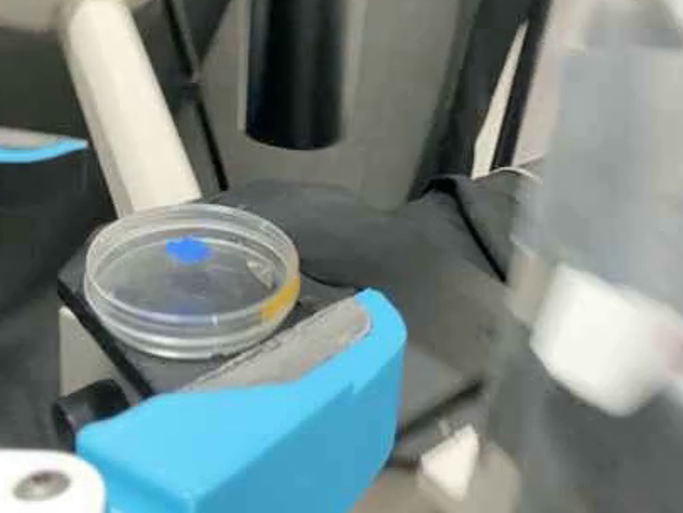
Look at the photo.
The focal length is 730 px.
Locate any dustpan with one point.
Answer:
I'd need a view that shows the dustpan, and this one doesn't.
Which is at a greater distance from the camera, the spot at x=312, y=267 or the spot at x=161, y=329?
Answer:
Out of the spot at x=312, y=267 and the spot at x=161, y=329, the one further from the camera is the spot at x=312, y=267.
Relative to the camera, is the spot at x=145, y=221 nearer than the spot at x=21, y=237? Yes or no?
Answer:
yes
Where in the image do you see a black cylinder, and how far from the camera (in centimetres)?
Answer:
x=299, y=66, 27.1 cm
